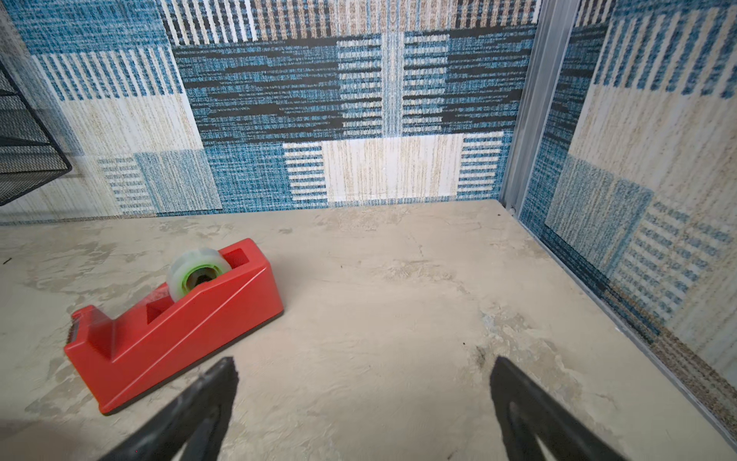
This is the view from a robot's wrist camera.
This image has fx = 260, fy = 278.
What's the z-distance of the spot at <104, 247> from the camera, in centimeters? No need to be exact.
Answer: 41 centimeters from the camera.
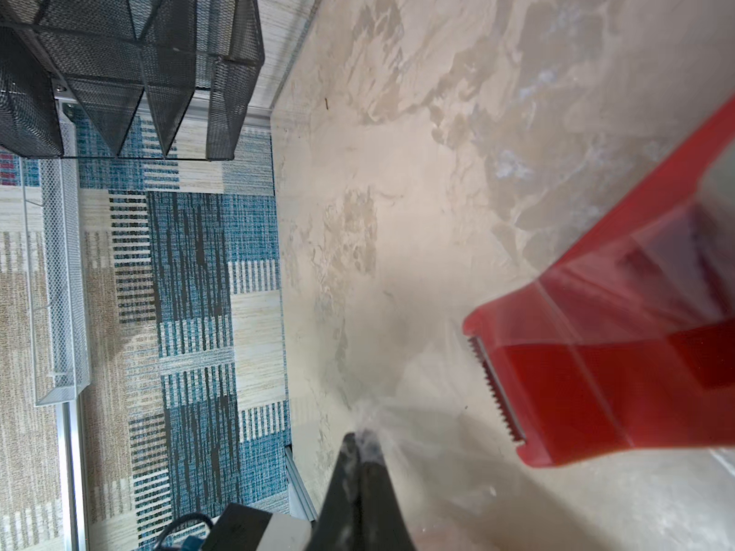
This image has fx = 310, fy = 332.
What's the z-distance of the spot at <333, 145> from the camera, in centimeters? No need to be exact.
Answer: 36 centimeters from the camera.
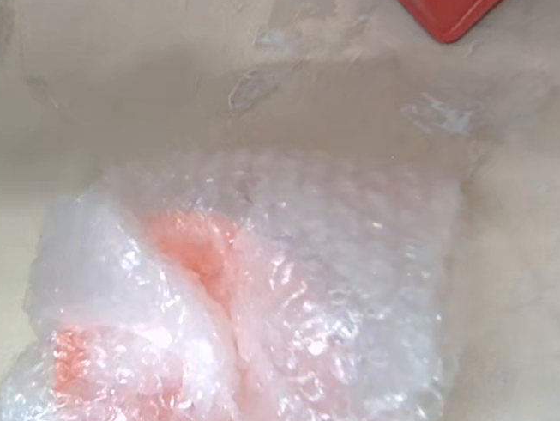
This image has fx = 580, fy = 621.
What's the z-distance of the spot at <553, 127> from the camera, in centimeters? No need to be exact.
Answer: 21 centimeters from the camera.
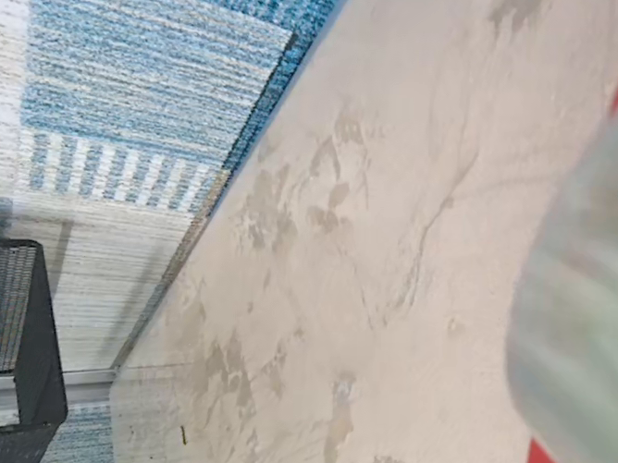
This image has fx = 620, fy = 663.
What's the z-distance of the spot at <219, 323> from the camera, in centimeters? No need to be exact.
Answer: 43 centimeters from the camera.
